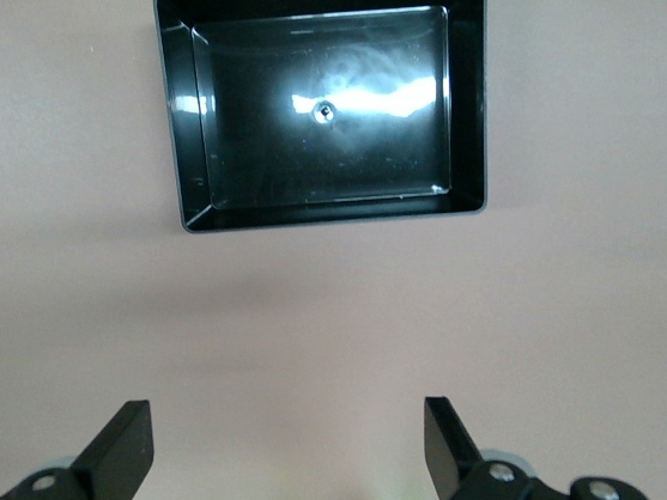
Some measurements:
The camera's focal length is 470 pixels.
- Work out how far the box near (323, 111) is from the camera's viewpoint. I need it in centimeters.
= 55.6
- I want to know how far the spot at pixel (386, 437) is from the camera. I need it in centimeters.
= 65.5
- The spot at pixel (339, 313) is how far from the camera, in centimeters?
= 61.2
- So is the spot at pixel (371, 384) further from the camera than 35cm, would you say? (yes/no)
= Yes.
